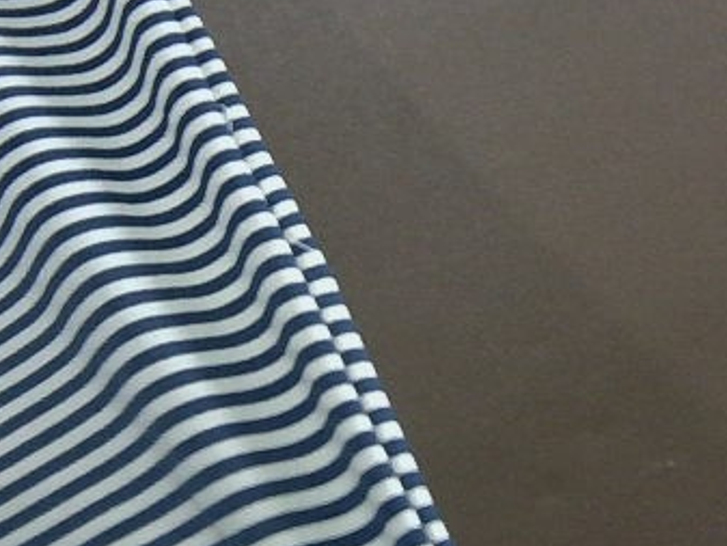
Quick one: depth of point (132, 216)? 21.7 centimetres
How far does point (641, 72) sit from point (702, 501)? 10.1 centimetres
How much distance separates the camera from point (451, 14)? 24.2 centimetres
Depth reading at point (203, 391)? 20.1 centimetres
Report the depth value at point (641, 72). 23.5 centimetres
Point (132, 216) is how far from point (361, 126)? 5.8 centimetres
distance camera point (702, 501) 21.5 centimetres
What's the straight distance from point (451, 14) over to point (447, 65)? 1.4 centimetres
